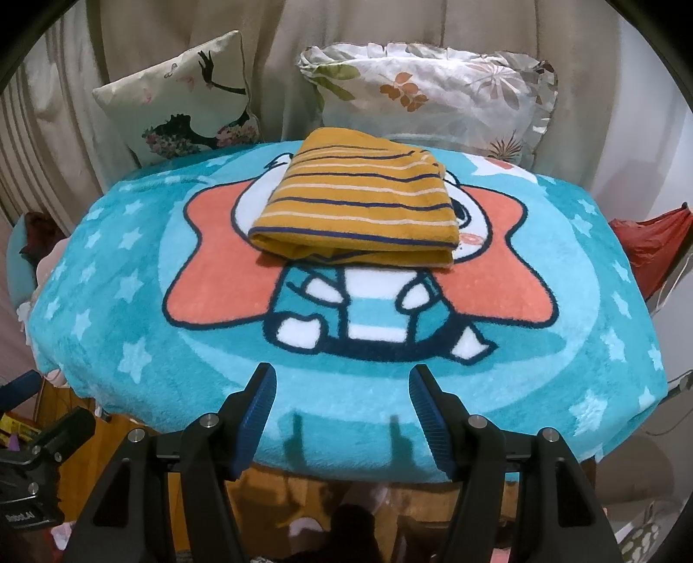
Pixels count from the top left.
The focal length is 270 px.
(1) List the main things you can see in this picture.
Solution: There is a bed with a cartoon blanket, a folded striped cloth, two pillows, curtains, a red item hanging at the right, a wooden floor and black gripper fingers.
(2) What's the spatial distance between the mustard garment at (360, 212) and the satiny white pillow at (438, 95) (centimetres)? Tell me briefly.
Solution: That's roughly 30.9 cm.
(3) So which is further, the satiny white pillow at (438, 95) or the mustard garment at (360, 212)? Tell me briefly.
Solution: The farther one is the satiny white pillow.
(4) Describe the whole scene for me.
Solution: A bed is covered with a fuzzy turquoise blanket showing a cartoon character, with a folded striped cloth lying on top of it. Two decorated pillows rest at the back in front of beige curtains. Dark gripper fingers reach in from the bottom, above a wooden floor.
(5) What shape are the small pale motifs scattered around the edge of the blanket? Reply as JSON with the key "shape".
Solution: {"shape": "star"}
